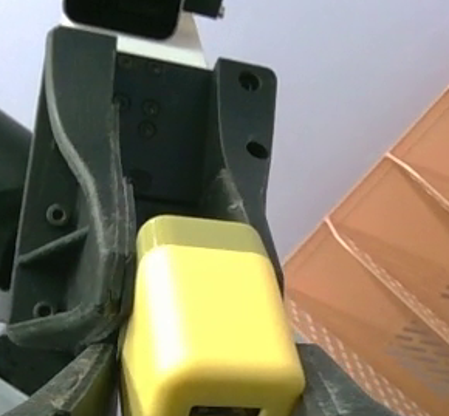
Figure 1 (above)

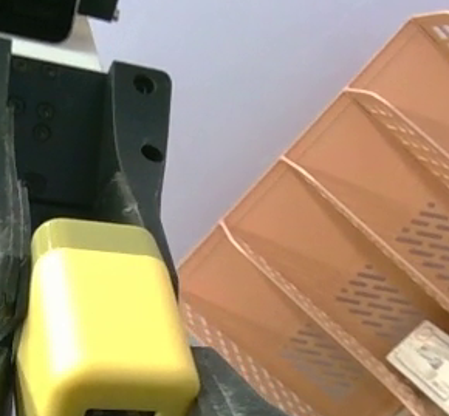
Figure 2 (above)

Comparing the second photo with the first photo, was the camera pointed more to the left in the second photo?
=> no
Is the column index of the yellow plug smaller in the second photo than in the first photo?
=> yes
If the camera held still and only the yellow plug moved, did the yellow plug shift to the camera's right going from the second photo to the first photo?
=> yes
